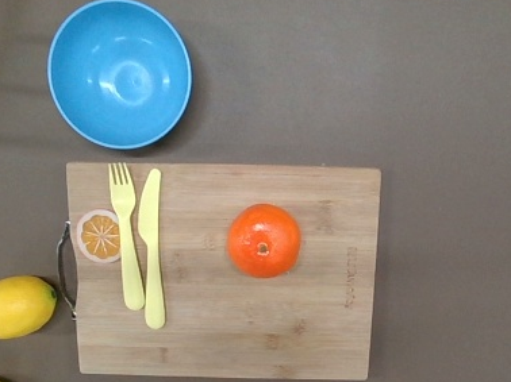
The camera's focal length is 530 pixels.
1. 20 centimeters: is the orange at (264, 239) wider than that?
No
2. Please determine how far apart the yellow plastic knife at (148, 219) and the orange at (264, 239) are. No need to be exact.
14 centimeters
